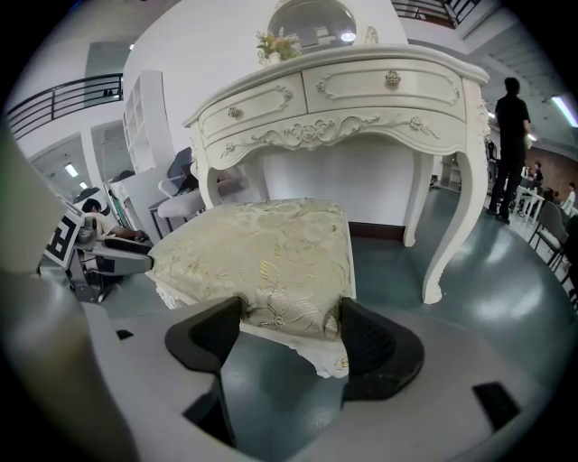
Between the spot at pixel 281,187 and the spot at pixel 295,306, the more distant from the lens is the spot at pixel 281,187.
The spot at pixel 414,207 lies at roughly 535 mm from the camera.
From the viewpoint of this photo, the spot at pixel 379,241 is 747 mm away.
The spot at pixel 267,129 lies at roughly 317 mm from the camera.
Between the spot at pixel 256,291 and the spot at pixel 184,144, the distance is 1545 mm.
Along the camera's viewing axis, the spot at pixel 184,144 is 956 mm out.
